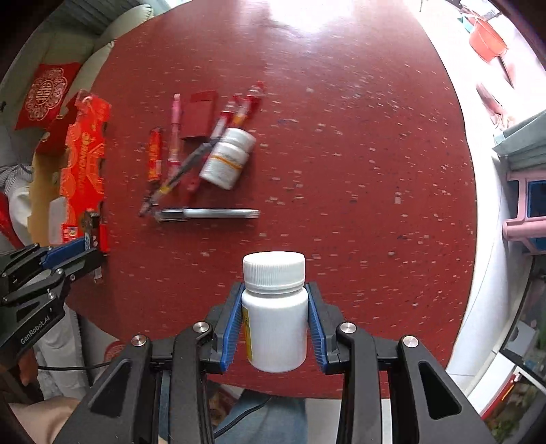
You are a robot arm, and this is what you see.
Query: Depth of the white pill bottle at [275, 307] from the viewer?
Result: 0.089 metres
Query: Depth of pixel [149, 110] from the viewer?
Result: 0.239 metres
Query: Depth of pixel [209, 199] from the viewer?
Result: 0.224 metres
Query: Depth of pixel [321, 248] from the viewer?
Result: 0.206 metres
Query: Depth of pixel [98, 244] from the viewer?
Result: 0.240 metres
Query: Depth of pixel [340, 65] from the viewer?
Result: 0.196 metres
